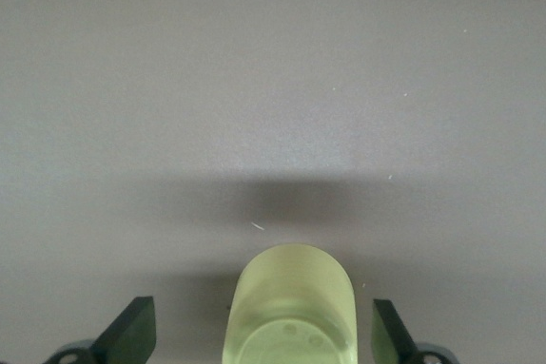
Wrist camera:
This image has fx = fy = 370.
(1) left or right of the jaws: the yellow cup at column 292, row 325
Solution: right
(2) i need the depth for the yellow cup at column 292, row 325
Solution: 5.6 in
